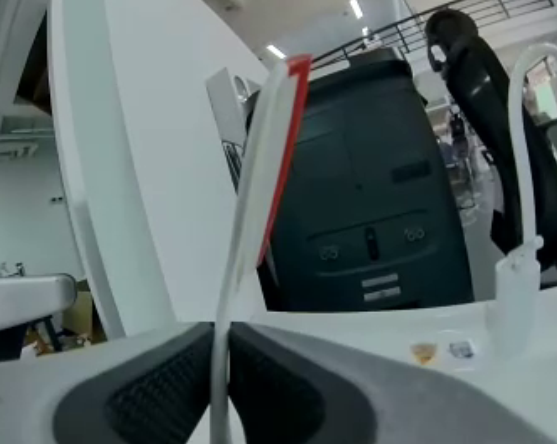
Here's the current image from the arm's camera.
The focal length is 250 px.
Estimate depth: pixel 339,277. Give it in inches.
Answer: 27.5in
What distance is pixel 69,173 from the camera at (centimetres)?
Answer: 92.5cm
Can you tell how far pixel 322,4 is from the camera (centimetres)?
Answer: 423.1cm
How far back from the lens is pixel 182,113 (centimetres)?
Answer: 42.9cm
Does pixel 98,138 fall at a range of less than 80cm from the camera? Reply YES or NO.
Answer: YES
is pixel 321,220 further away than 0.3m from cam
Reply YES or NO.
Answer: YES
